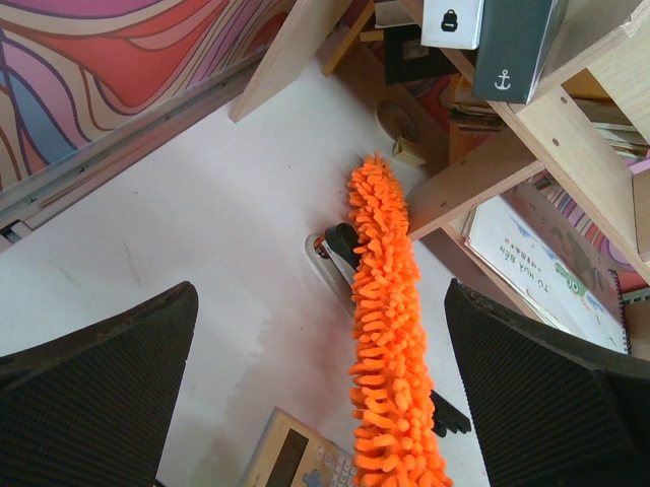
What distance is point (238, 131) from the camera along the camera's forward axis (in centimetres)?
48.8

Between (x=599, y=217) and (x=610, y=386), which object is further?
(x=599, y=217)

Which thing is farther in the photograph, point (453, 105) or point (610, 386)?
point (453, 105)

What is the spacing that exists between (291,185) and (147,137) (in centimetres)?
17.8

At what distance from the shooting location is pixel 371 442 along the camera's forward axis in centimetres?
27.9

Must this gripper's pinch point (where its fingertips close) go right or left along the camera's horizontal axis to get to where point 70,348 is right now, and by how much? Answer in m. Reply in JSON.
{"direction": "left", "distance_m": 0.053}

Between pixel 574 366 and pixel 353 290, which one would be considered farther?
pixel 353 290

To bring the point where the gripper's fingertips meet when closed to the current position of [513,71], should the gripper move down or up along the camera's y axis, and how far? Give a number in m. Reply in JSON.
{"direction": "up", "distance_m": 0.138}

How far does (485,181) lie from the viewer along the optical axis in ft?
1.337

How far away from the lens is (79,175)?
417mm

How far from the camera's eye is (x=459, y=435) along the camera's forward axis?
0.492 metres

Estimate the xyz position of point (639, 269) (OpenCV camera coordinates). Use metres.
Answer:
(0.286, 0.024, 0.360)

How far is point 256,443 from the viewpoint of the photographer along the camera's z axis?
359 mm

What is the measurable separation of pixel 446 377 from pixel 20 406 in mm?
520

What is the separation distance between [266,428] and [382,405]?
0.420ft

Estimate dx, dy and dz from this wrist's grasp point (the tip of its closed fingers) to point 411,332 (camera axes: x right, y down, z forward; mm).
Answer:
(79, 62, 207)

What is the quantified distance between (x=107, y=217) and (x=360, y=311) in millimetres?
250

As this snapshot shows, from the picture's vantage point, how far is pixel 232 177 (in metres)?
0.458

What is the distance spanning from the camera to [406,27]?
1.588ft

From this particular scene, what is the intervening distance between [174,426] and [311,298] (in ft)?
0.615

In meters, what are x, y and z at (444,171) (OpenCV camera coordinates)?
(0.165, -0.099, 0.552)

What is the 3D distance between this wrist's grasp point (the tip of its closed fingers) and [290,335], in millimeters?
285

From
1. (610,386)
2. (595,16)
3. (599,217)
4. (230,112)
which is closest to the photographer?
(610,386)

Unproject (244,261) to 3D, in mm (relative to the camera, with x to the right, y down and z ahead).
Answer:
(-86, 19, 425)

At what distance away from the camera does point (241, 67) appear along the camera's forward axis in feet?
1.994

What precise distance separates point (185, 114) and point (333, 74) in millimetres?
263

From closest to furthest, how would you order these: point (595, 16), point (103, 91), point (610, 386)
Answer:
point (610, 386) → point (595, 16) → point (103, 91)
